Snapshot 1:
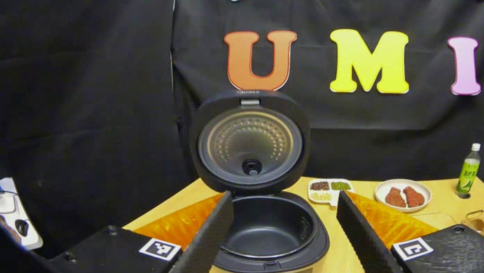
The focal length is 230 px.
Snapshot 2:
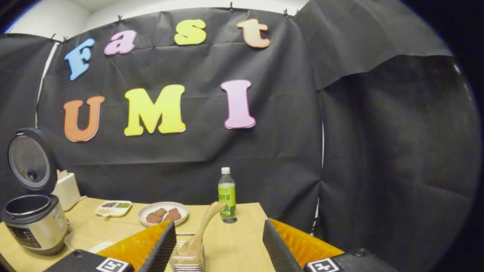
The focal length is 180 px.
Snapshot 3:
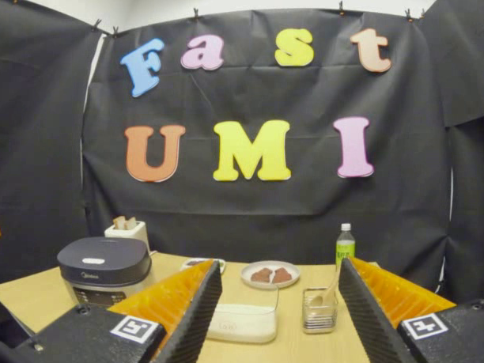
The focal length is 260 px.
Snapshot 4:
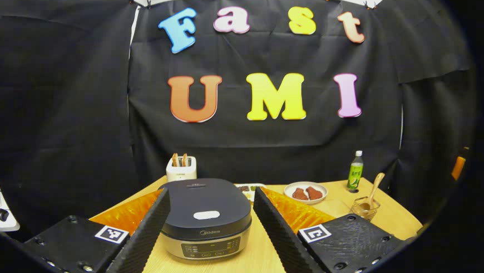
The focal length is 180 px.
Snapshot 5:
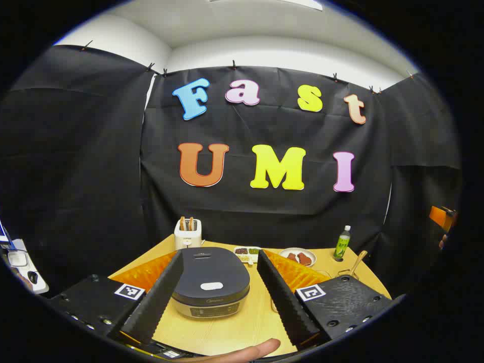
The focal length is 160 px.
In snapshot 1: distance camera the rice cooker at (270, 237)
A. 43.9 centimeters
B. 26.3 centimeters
A
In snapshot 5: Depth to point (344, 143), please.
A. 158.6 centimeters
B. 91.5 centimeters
B
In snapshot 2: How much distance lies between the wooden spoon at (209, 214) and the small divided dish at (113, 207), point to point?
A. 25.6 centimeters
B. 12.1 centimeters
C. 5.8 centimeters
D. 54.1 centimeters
D
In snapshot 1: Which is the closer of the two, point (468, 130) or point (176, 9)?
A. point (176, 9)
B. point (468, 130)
B
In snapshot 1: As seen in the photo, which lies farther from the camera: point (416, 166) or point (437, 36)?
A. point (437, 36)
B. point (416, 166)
B
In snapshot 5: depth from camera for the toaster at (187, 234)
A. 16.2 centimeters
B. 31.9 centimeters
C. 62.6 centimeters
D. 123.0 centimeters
C
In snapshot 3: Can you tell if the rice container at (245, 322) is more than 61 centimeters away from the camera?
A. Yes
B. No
B
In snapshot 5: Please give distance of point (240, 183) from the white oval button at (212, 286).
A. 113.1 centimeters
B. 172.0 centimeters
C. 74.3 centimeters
C
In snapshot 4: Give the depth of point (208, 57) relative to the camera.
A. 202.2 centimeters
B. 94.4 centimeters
B
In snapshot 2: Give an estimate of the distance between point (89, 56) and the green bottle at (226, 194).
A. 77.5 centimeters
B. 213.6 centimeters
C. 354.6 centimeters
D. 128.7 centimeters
D
